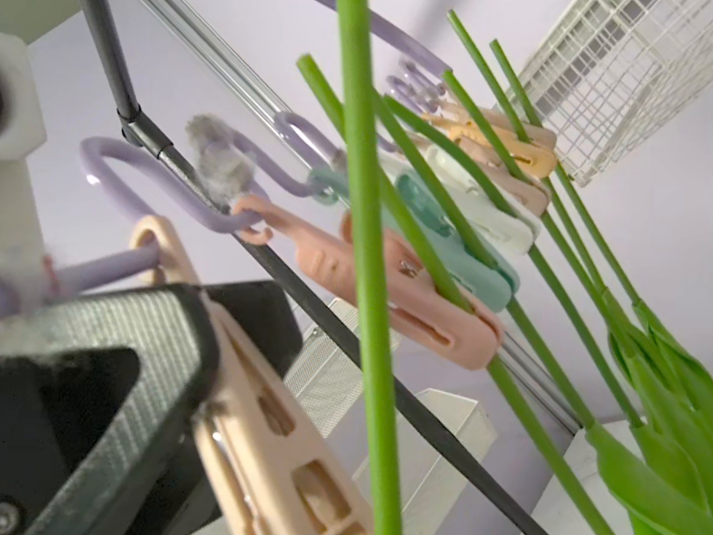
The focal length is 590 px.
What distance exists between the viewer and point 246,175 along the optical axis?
0.552ft

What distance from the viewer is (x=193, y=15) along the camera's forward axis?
0.914 m

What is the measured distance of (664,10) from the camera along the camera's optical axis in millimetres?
448

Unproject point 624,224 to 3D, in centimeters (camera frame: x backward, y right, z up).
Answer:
(-62.0, 28.7, 4.1)

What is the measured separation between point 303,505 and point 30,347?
0.189ft

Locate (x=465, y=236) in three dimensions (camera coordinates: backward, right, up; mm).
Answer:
(-188, 35, 9)

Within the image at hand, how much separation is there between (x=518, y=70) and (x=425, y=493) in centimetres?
43.4

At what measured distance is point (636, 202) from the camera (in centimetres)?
59.4

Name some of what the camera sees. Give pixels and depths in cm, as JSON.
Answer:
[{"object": "peach clothespin", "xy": [281, 515], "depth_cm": 9.1}]

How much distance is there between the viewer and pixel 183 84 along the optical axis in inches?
35.69

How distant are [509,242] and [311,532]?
0.143 m

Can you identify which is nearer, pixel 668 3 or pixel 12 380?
pixel 12 380

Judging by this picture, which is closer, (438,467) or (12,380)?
(12,380)

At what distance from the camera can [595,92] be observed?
51.6 centimetres

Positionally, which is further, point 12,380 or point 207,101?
point 207,101

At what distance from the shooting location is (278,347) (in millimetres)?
117

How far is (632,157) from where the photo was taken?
57.0 centimetres
